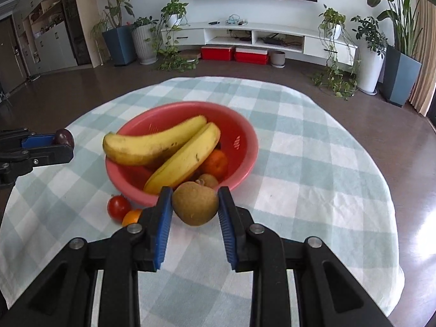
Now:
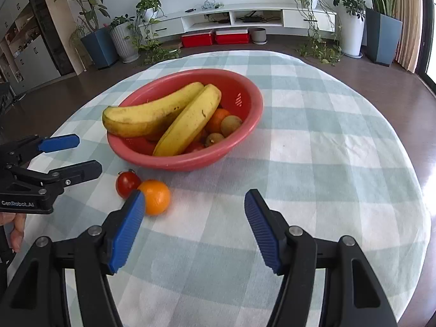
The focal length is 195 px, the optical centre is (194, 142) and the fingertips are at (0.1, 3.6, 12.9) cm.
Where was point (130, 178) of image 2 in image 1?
[121, 202]
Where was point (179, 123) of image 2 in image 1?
[172, 163]
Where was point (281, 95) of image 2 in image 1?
[282, 139]
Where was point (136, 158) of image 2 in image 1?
[127, 189]
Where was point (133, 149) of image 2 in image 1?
[127, 179]
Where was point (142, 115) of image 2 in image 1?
[139, 148]
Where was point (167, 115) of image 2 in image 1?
[164, 150]
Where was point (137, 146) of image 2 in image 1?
[132, 175]
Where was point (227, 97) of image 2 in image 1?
[226, 139]
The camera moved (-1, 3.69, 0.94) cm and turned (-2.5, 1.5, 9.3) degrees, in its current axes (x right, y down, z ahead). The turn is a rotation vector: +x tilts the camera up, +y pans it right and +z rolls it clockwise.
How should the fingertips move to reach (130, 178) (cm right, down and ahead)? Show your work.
Same point in image 1: (121, 202)
Lens distortion: too large to triangulate
Depth by eye: about 20.4 cm
Right of the camera: about -7.0 cm
Down from the camera: about 3.9 cm
From the fingertips = (right, down, depth) - fingertips = (-7.0, 3.9, 20.4) - (0.1, 3.6, 12.9) = (-7.1, 0.3, 7.5) cm
If I closed now, would that point be between the fingertips? no
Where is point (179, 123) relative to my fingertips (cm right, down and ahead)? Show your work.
Same point in image 1: (172, 163)
Lens distortion: small
With the camera's turn undone = (172, 163) rotated by (2.5, -1.5, -9.3) degrees = (170, 158)
Shift in y = 158 - 123 = 35 px
Pixels from centre = 158 - 142 = 16 px
Depth = (focal length * move down - pixels from centre * move ahead) / shift = (195 * 3.69 - 16 * 0.94) / 35 = (719.55 - 15.04) / 35 = 704.51 / 35 = 20.1 cm
Right of the camera = (x - centre x) * depth / focal length = (179 - 194) * 20.1 / 195 = -1.5 cm
Down from the camera = (y - centre y) * depth / focal length = (123 - 142) * 20.1 / 195 = -2.0 cm
From the fingertips = (right, down, depth) - fingertips = (-1.5, -2.0, 20.1) - (0.1, 3.6, 12.9) = (-1.6, -5.6, 7.2) cm
If I closed now, would that point be between the fingertips? no
